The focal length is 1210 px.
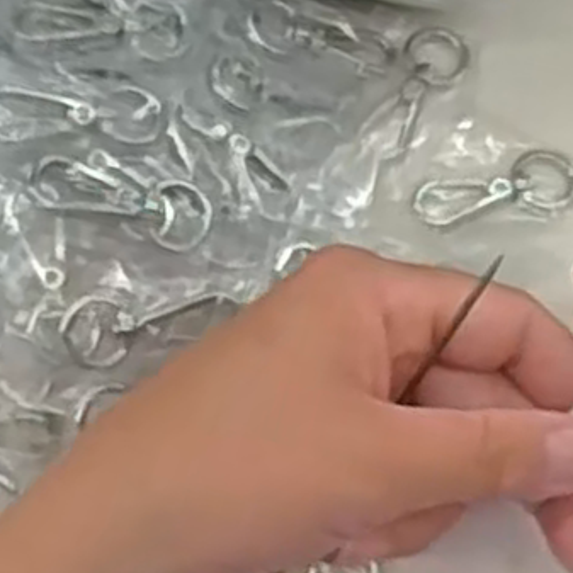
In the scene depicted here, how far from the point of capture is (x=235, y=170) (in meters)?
0.388

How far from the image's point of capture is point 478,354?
325 mm

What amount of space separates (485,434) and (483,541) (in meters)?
0.084

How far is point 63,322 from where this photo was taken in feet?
1.191

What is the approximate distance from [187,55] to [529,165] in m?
0.123

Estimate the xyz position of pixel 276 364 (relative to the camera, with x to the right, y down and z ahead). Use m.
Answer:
(-0.002, 0.018, 0.284)

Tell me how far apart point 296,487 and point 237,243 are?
11.8 cm

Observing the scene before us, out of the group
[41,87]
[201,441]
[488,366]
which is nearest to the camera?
[201,441]

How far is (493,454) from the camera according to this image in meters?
0.304

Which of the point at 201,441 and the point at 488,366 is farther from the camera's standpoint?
the point at 488,366

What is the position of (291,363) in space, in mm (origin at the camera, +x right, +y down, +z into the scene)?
(1, 18, 286)

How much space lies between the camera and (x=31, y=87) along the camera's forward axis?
0.374 meters

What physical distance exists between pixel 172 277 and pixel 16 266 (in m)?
0.049

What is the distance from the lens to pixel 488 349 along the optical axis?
32.4cm

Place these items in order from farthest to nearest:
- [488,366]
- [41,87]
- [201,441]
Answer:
1. [41,87]
2. [488,366]
3. [201,441]

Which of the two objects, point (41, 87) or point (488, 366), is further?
point (41, 87)

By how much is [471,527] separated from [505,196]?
111mm

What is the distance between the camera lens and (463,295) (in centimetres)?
31.0

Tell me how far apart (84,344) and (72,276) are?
2.1 cm

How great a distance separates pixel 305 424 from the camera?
0.284 meters

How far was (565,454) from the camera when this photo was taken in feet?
1.016

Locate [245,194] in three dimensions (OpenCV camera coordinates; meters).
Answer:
(-0.013, -0.029, 0.385)
